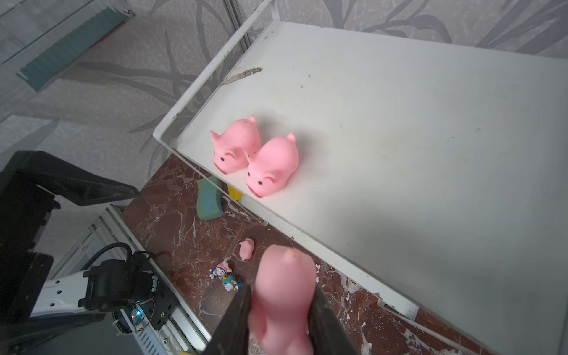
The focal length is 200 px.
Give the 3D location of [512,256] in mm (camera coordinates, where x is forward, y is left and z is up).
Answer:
(109, -129, -40)

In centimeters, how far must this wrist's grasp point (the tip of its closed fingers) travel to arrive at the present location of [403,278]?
7.9

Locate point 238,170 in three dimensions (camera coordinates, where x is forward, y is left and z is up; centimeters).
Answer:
(17.1, 3.3, 0.7)

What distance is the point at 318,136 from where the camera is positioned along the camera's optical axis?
17.1 centimetres

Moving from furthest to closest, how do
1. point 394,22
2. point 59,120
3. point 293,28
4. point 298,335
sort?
point 59,120, point 394,22, point 293,28, point 298,335

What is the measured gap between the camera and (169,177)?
0.646 m

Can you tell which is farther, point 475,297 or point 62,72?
point 62,72

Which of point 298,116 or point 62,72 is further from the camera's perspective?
point 62,72

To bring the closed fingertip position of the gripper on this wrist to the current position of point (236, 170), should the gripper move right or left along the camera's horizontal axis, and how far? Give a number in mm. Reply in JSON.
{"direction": "left", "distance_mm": 33}

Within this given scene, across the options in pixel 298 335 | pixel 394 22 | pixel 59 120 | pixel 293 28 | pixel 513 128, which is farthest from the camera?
pixel 59 120

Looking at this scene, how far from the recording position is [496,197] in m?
0.122

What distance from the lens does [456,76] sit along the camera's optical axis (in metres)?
0.161

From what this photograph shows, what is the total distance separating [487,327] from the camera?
101 mm

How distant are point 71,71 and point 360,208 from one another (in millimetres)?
687

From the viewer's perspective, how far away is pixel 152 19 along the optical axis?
1.791 ft

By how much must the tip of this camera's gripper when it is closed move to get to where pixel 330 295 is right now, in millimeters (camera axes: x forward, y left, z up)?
(317, -111, -175)

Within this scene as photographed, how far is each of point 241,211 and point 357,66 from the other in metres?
0.427

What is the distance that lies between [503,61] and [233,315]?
249 mm

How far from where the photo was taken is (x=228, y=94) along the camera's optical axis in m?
0.220

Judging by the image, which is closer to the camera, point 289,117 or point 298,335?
point 298,335

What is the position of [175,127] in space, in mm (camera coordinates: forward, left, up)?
(201, 101, 48)

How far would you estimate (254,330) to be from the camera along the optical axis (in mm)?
79

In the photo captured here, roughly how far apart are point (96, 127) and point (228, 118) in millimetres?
571

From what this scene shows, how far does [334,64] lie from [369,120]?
0.241ft

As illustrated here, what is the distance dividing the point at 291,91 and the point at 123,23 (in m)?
0.463

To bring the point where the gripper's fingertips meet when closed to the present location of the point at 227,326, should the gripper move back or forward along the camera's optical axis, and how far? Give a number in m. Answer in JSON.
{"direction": "back", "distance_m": 0.027}

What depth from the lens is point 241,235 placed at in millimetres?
509
